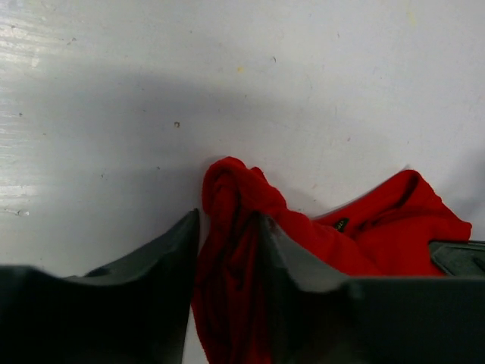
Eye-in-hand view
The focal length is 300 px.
[INFO] required lateral move for the red cloth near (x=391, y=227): right
